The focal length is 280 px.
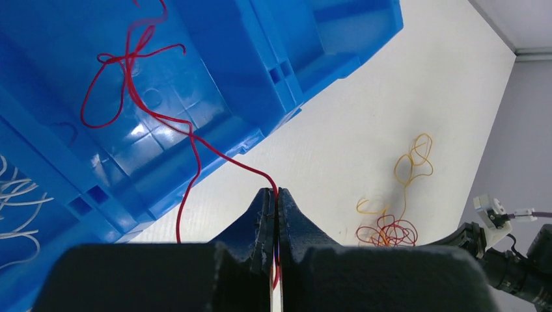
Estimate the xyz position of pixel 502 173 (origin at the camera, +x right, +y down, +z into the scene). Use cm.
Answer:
(59.6, 4.2, 74.6)

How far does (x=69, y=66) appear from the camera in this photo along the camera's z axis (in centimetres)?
22.2

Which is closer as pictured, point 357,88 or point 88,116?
point 88,116

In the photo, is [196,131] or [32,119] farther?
[196,131]

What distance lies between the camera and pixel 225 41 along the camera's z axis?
8.54 inches

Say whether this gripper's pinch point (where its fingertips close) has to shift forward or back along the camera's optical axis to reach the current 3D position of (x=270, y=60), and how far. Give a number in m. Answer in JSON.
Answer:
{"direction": "forward", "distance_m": 0.051}

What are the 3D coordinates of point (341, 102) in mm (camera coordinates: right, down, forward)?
(87, -80, 403)

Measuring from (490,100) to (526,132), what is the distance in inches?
5.70

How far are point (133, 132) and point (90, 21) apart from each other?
95 mm

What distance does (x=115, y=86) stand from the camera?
244 millimetres

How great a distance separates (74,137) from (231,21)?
15.2 centimetres

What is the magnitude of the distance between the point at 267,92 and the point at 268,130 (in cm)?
5.1

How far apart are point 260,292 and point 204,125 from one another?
26.0 cm

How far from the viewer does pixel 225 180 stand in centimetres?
33.0

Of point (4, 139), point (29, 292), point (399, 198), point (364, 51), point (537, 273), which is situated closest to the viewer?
point (4, 139)

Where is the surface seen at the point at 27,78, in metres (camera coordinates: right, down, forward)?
(-0.186, -0.059, 0.205)

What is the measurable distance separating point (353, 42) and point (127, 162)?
0.268 metres

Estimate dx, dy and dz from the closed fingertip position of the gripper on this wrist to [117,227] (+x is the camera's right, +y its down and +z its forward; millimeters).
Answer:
(-97, 24, 21)

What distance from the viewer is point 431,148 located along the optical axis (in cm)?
57.6

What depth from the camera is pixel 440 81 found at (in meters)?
0.536

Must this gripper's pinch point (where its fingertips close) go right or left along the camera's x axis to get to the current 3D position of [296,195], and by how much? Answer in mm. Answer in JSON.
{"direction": "right", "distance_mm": 25}

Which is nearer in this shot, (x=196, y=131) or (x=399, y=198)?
(x=196, y=131)

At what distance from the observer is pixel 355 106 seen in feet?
1.382

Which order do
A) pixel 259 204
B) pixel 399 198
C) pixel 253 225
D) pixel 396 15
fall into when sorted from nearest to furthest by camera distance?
pixel 253 225 → pixel 259 204 → pixel 396 15 → pixel 399 198

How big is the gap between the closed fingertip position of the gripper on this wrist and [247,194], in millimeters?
207

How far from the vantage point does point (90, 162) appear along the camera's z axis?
0.739ft

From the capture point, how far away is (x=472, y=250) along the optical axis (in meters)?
0.432
